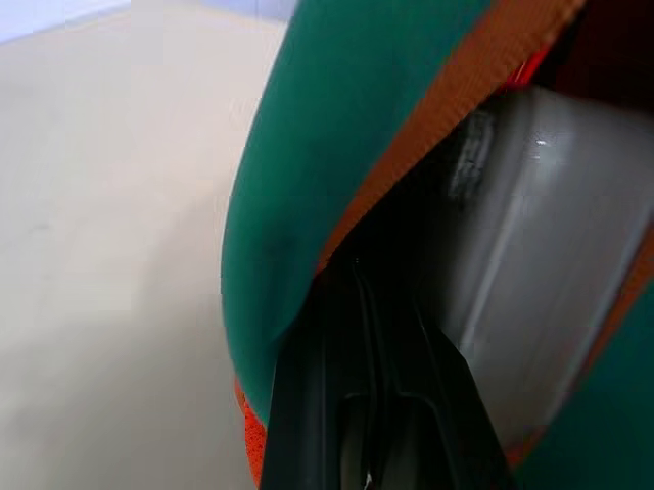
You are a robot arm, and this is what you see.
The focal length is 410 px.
Q1. How far does the camera sit from the white box seen at (541, 256)?
1) 7 cm
2) 3 cm
A1. 1

Q2. What's the distance to point (584, 176) from the camera position?
1) 13 cm
2) 6 cm
A2. 2

Q3. Please give distance of point (520, 438) from point (554, 266). No need to be exact.
A3. 4 cm.

Q4. Between point (341, 186) and point (520, 438), which is nearer the lens?
1) point (520, 438)
2) point (341, 186)
A4. 2

Q5. Guess how far point (465, 158) is from the lens.
1) 4 cm
2) 13 cm
3) 24 cm
4) 7 cm
A5. 4

Q6. What's the range from the camera to point (277, 225)?
1) 4 cm
2) 6 cm
3) 2 cm
A6. 2

Q7. Tell me how far it is between point (465, 158) and the white box seen at (541, 256).
1) 5 cm
2) 2 cm
A7. 2

